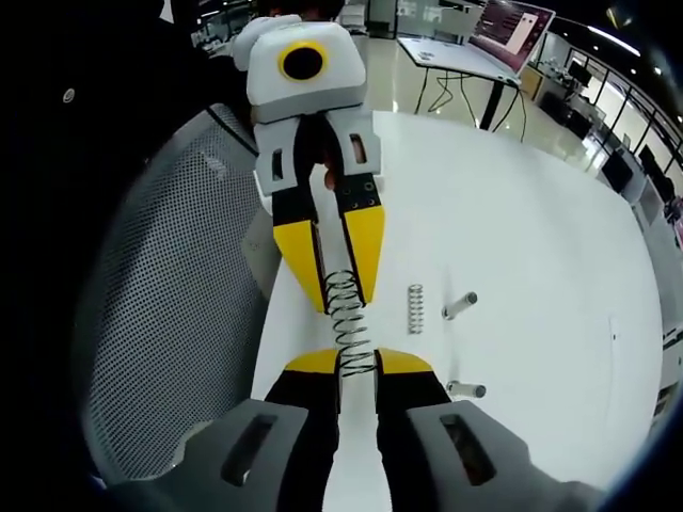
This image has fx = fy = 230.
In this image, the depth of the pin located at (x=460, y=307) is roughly 18.8 cm.
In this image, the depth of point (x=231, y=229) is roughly 21.8 cm.
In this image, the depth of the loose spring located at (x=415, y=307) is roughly 22.9 cm.
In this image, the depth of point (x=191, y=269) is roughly 17.5 cm.
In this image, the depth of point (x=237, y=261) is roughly 22.6 cm.
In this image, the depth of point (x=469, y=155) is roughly 36.7 cm.
